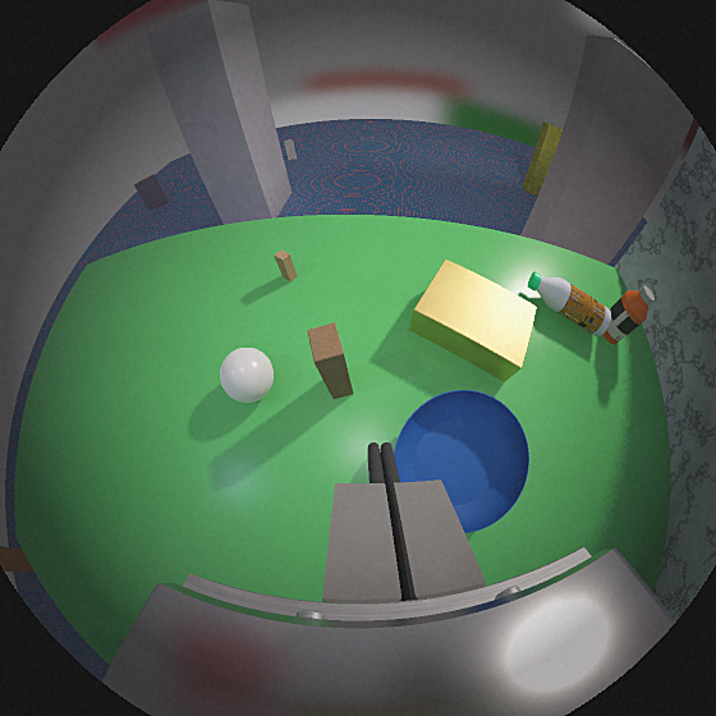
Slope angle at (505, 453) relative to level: 38 deg
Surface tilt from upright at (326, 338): 90 deg
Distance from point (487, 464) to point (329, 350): 8.6 in
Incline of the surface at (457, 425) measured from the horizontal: 3 deg
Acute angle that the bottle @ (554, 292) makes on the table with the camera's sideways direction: 29 deg
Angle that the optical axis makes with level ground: 65 deg
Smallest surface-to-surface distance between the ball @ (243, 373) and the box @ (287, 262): 5.5 in
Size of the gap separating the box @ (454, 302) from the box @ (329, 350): 3.9 in
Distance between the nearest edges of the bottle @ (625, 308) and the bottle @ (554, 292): 0.7 in
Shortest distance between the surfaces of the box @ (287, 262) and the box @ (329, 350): 6.8 in
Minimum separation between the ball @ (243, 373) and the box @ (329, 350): 2.4 in
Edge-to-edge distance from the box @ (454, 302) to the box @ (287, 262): 7.8 in
